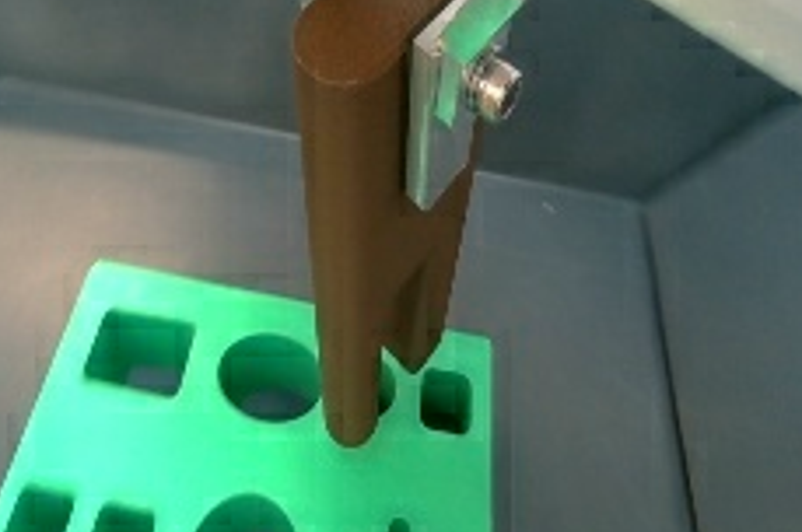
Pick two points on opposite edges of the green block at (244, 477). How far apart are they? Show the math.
Actual span ≈ 22.9 cm
Opposite edges: (8, 477), (488, 477)
Apparent span = 488 - 8 = 480 px
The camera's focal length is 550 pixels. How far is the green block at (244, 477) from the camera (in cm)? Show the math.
Distance = focal length * actual span / apparent span = 550 * 22.9 / 480 = 26.2 cm
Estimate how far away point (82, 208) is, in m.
0.393
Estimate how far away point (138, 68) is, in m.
0.430
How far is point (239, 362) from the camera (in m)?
0.307
